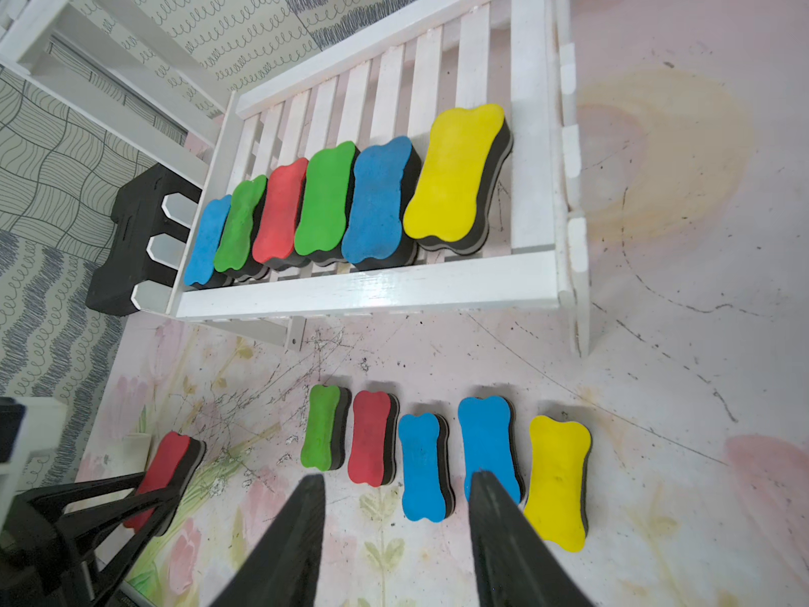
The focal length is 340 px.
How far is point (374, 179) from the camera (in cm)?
19.2
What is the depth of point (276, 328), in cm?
36.5
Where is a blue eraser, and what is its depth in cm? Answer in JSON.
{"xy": [484, 416], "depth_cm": 25.3}
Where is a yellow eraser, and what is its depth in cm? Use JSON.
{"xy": [561, 439], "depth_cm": 22.4}
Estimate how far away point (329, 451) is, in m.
0.31
